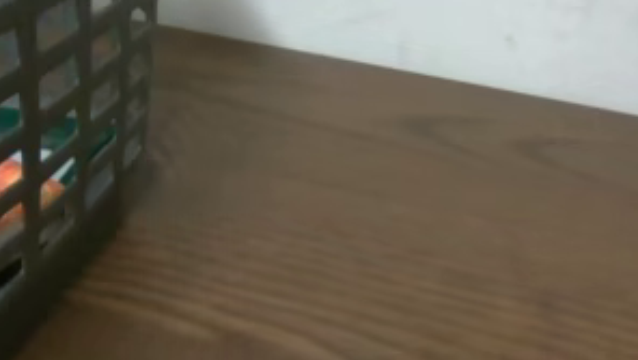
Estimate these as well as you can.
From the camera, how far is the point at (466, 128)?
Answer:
53.4 cm
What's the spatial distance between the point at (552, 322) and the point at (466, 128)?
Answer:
21.3 cm
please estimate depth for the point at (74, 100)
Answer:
28.5 cm
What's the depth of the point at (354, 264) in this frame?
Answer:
38.3 cm
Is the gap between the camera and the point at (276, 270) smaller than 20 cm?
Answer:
No
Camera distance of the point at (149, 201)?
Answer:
41.7 cm
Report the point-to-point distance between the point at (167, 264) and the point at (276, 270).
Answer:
5.6 cm
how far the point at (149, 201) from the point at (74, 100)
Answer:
13.9 cm
